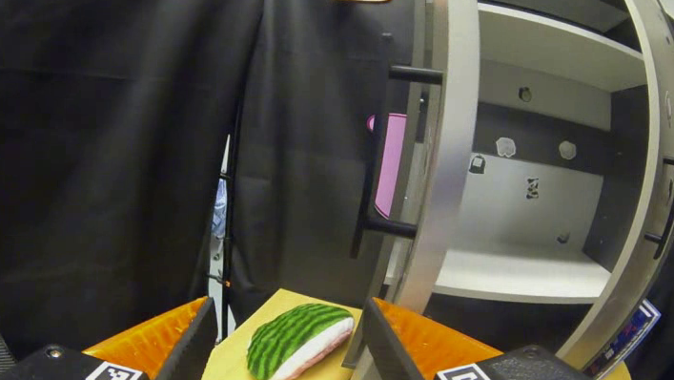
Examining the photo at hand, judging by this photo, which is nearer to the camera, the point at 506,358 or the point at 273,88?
the point at 506,358

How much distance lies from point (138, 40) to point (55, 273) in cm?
52.9

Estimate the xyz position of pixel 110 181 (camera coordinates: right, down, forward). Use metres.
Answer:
(-0.414, -0.011, 0.448)

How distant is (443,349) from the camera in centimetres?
9.9

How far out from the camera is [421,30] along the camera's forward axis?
34.2cm

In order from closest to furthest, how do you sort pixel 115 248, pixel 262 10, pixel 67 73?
1. pixel 67 73
2. pixel 115 248
3. pixel 262 10

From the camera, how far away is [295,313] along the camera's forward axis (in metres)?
0.563

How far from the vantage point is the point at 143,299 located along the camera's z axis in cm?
55.2

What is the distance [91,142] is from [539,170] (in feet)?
2.977

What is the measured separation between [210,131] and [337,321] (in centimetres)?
55.3

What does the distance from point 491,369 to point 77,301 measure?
65.8 centimetres

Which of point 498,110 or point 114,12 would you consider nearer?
point 114,12

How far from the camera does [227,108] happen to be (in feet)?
2.276

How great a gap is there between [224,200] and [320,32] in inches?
23.35

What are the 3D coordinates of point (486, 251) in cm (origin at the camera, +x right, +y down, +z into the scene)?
(30.2, 14.1, 54.8)

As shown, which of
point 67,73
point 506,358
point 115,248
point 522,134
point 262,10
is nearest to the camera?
point 506,358

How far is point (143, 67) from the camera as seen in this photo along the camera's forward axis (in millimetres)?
453

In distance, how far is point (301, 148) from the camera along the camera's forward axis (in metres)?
0.785

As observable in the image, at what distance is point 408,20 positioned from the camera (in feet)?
2.120

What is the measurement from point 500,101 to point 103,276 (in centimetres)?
94.2

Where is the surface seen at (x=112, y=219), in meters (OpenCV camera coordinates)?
(-0.421, 0.071, 0.464)

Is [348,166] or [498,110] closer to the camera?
[498,110]

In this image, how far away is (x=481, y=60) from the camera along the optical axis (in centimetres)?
58.8
